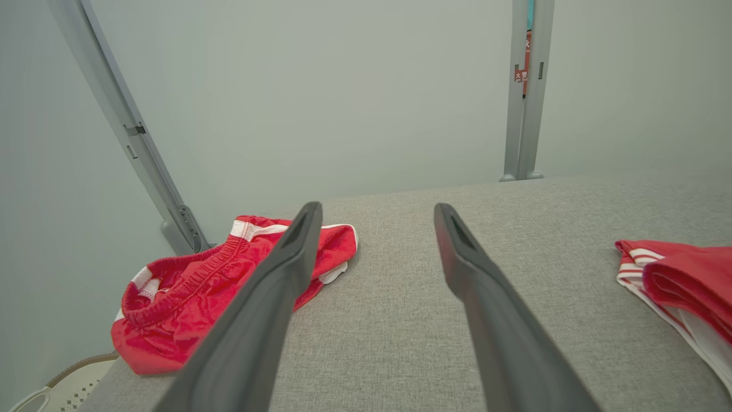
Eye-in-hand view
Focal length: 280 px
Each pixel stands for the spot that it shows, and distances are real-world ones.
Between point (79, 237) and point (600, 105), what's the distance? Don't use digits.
one hundred sixteen centimetres
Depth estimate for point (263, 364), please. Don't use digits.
six centimetres
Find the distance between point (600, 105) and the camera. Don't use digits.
sixty-one centimetres
